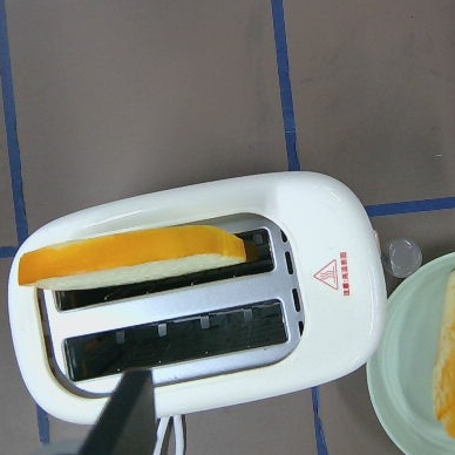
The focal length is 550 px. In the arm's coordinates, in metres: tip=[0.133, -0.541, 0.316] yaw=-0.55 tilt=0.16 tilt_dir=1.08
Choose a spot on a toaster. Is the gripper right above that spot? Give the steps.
Toaster: at (282, 321)
Where the gripper would land: (300, 294)
Offset right in the image ~ -0.012 m
Offset up in the image ~ -0.021 m
Image right, in the arm's axes = (cos(yaw), sin(yaw)) = (cos(-0.55), sin(-0.55)) = (0.853, -0.523)
Image up, in the arm's axes = (-sin(yaw), cos(yaw)) = (0.523, 0.853)
Move = offset right * image right + offset up * image up = -0.012 * (0.853, -0.523) + (-0.021) * (0.523, 0.853) = (-0.021, -0.012) m
New position = tip + move = (0.133, -0.541) + (-0.021, -0.012) = (0.112, -0.553) m
Length of the move = sqrt((-0.021)**2 + (-0.012)**2) = 0.024 m
Lined up (within 0.02 m)? 0.024 >= 0.02, so no
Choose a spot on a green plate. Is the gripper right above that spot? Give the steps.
Green plate: at (399, 368)
Where the gripper would land: (300, 294)
Offset right in the image ~ 0.088 m
Offset up in the image ~ -0.093 m
Image right, in the arm's axes = (cos(yaw), sin(yaw)) = (cos(-0.55), sin(-0.55)) = (0.853, -0.523)
Image up, in the arm's axes = (-sin(yaw), cos(yaw)) = (0.523, 0.853)
Move = offset right * image right + offset up * image up = 0.088 * (0.853, -0.523) + (-0.093) * (0.523, 0.853) = (0.026, -0.125) m
New position = tip + move = (0.133, -0.541) + (0.026, -0.125) = (0.159, -0.666) m
Length of the move = sqrt(0.026**2 + (-0.125)**2) = 0.128 m
Lined up (within 0.02 m)? 0.128 >= 0.02, so no
